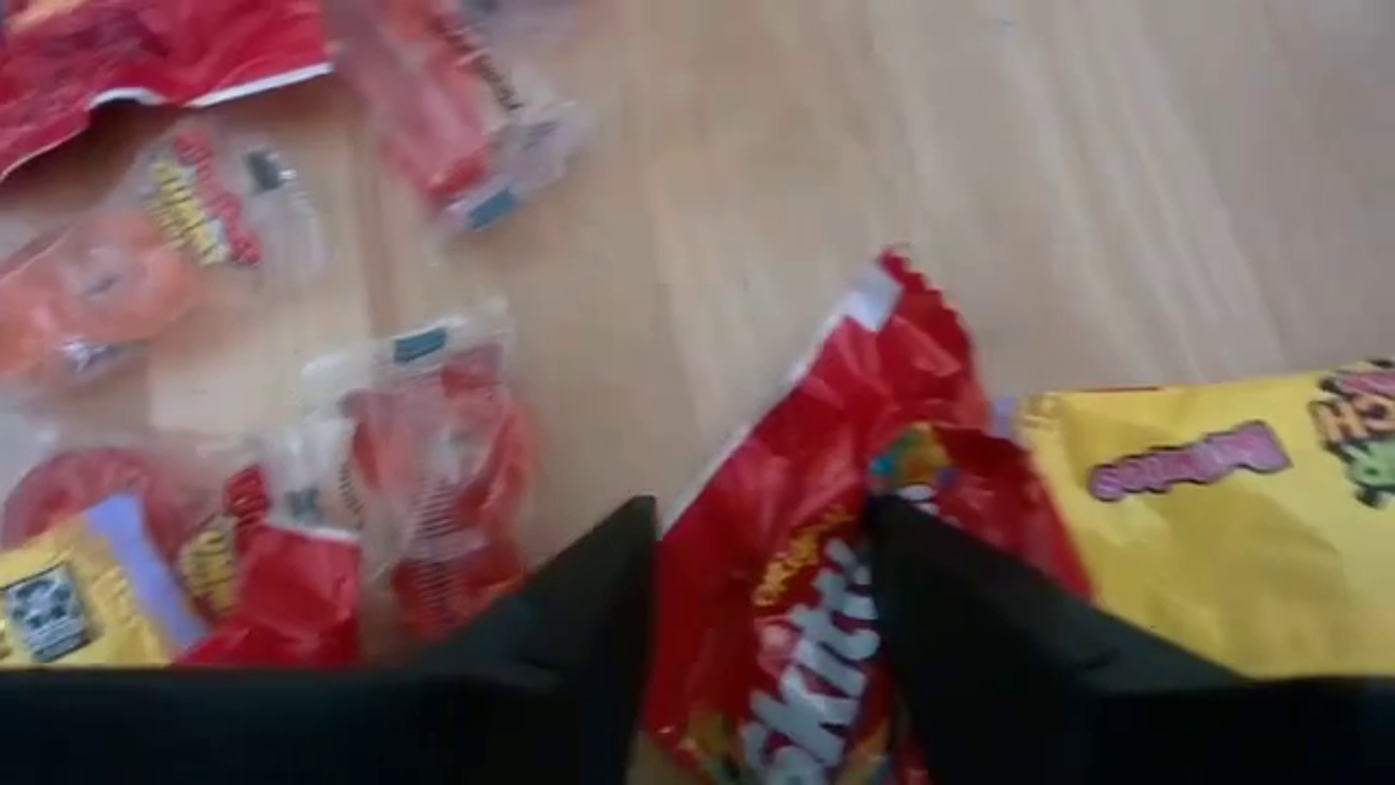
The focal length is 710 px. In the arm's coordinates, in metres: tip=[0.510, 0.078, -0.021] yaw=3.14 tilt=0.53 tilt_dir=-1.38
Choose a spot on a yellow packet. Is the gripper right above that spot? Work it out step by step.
Yellow packet: at (1223, 480)
Going straight down, the gripper lands at: (768, 518)
Gap right in the image ≈ 0.057 m
Gap up in the image ≈ 0.005 m
Image right, in the arm's axes = (cos(yaw), sin(yaw)) = (cos(3.14), sin(3.14)) = (-1.000, 0.002)
Image up, in the arm's axes = (-sin(yaw), cos(yaw)) = (-0.002, -1.000)
Move = gap right × image right + gap up × image up = 0.057 × (-1.000, 0.002) + 0.005 × (-0.002, -1.000) = (-0.057, -0.005) m
Goal = tip + move = (0.510, 0.078) + (-0.057, -0.005) = (0.453, 0.073) m
Length of the move = √((-0.057)² + (-0.005)²) = 0.057 m
Lined up (within 0.02 m)? 0.057 ≥ 0.02, so no
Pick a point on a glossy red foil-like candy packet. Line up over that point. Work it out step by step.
Glossy red foil-like candy packet: at (772, 701)
Going straight down, the gripper lands at: (768, 518)
Gap right in the image ≈ 0.000 m
Gap up in the image ≈ -0.023 m
Image right, in the arm's axes = (cos(yaw), sin(yaw)) = (cos(3.14), sin(3.14)) = (-1.000, 0.002)
Image up, in the arm's axes = (-sin(yaw), cos(yaw)) = (-0.002, -1.000)
Move = gap right × image right + gap up × image up = 0.000 × (-1.000, 0.002) + (-0.023) × (-0.002, -1.000) = (0.000, 0.023) m
Goal = tip + move = (0.510, 0.078) + (0.000, 0.023) = (0.510, 0.101) m
Length of the move = √(0.000² + 0.023²) = 0.023 m
Lined up before the move (within 0.02 m)? 0.023 ≥ 0.02, so no
